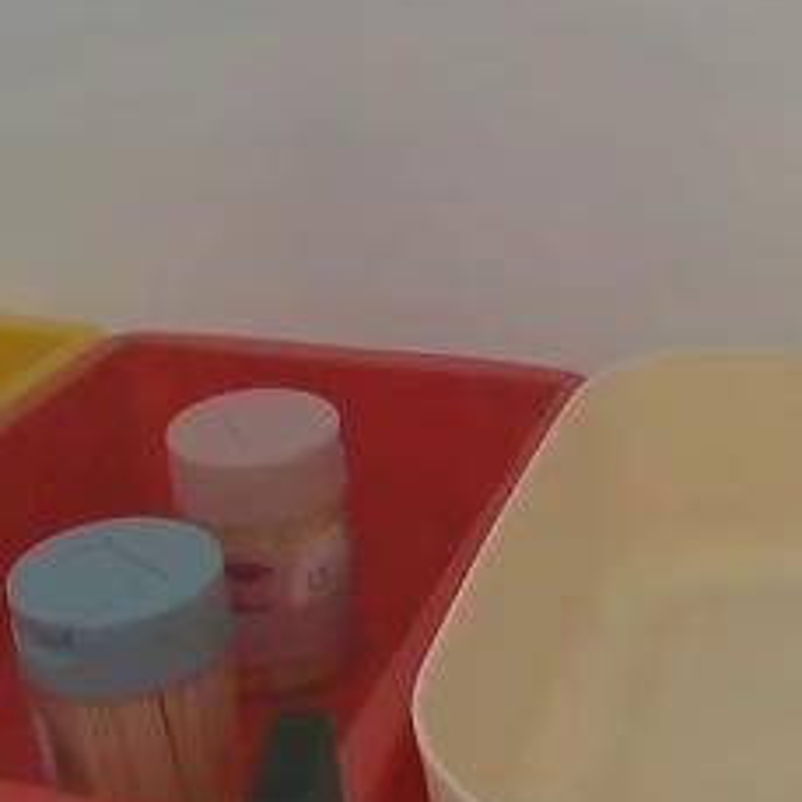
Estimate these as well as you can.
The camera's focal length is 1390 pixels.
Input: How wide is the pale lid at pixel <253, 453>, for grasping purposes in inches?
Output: I'd say 1.8 inches.
